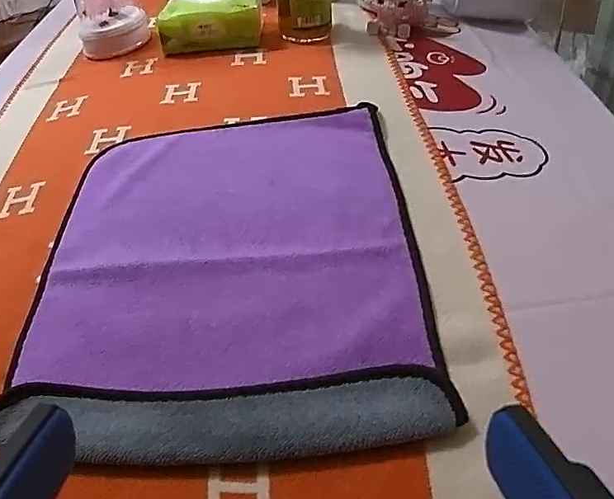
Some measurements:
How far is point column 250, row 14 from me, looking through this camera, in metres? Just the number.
0.603

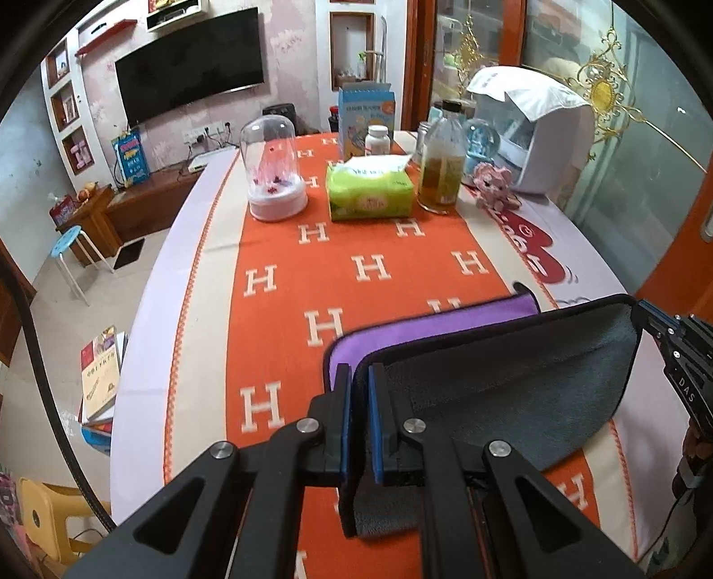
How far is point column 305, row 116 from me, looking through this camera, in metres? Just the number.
1.729

